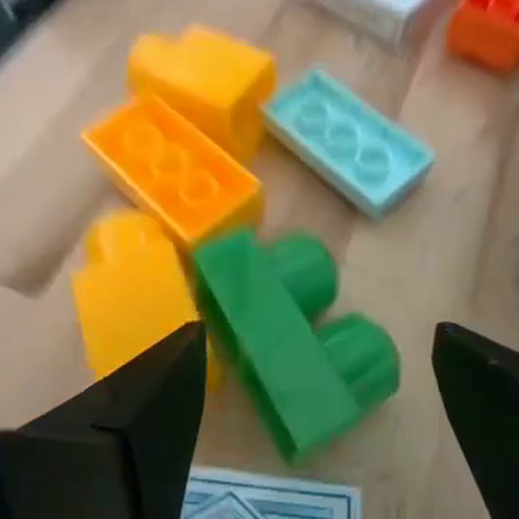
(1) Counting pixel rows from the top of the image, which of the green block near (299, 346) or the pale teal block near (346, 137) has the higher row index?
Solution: the green block
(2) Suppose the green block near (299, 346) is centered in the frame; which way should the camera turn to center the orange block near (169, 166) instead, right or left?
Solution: left
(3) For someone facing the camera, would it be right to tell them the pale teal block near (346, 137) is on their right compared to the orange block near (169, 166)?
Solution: no
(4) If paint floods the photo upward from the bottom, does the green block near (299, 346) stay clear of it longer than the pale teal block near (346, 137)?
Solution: no
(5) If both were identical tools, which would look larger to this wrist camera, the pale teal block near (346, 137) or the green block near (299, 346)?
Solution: the green block
